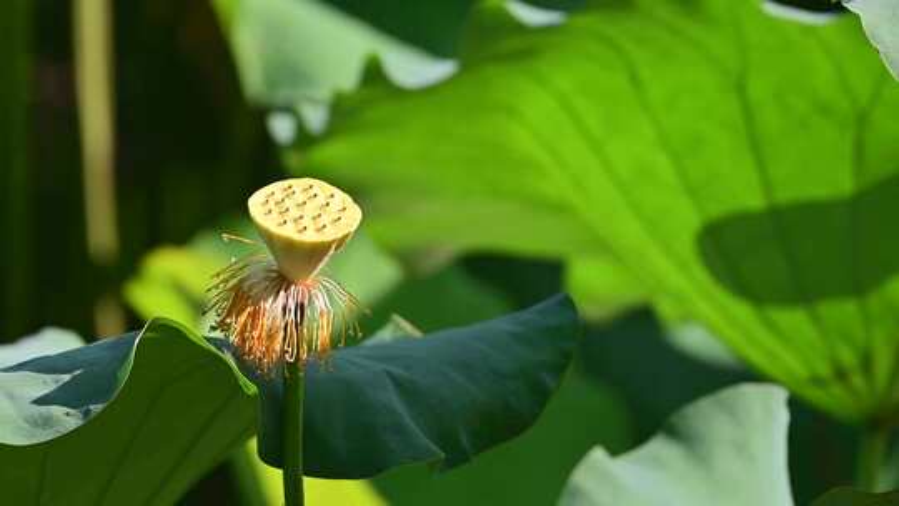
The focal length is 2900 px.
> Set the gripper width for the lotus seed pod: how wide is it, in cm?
The lotus seed pod is roughly 3.8 cm across.
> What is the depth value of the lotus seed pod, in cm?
The distance between the lens and the lotus seed pod is 102.5 cm.
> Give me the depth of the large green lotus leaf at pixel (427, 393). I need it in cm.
The camera depth at the large green lotus leaf at pixel (427, 393) is 114.0 cm.
